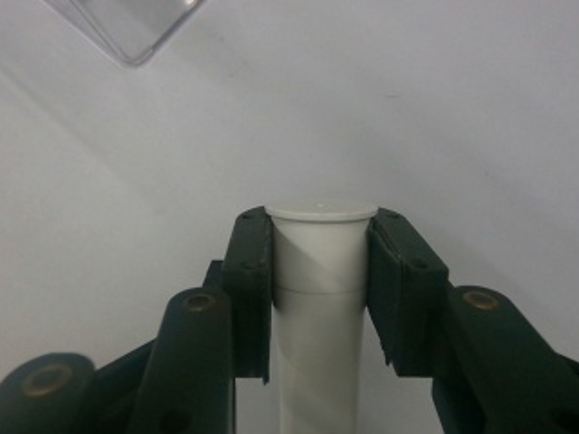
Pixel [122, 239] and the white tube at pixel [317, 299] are 9.8 centimeters apart.
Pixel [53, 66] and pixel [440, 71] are 16.2 centimeters apart.
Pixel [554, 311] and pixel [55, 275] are 19.4 centimeters apart.
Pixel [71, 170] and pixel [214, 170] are 5.9 centimeters apart.
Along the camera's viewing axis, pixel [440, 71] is 15.9 centimeters out.
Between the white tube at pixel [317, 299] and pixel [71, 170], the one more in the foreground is the white tube at pixel [317, 299].
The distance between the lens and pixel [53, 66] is 16.4 centimeters.
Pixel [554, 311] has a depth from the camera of 15.0 centimeters.
